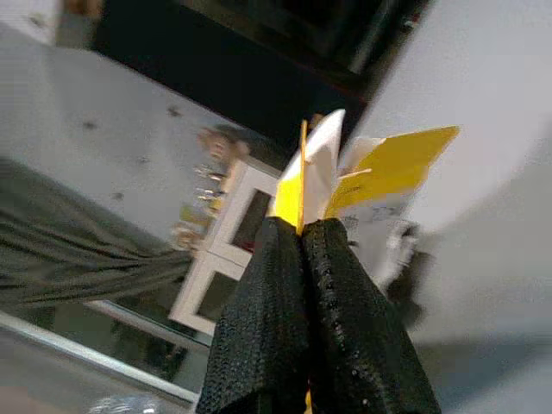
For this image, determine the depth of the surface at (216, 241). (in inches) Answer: 48.7 in
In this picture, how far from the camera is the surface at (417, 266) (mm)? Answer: 246 mm
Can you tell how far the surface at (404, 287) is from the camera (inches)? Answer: 9.8 in
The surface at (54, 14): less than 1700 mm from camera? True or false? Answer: true
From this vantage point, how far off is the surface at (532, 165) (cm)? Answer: 19.1 cm
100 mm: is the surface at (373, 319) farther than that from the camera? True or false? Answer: false
